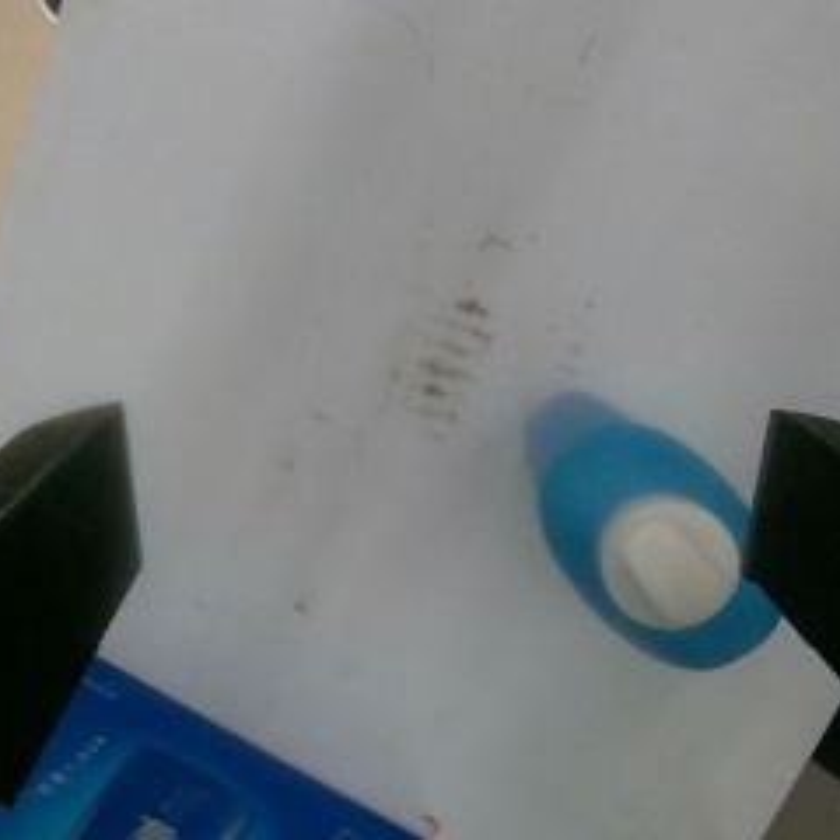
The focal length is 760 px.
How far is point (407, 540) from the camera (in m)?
0.39
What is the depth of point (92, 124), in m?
0.40
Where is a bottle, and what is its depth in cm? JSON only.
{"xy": [652, 565], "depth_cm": 18.4}
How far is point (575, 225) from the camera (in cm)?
36.1
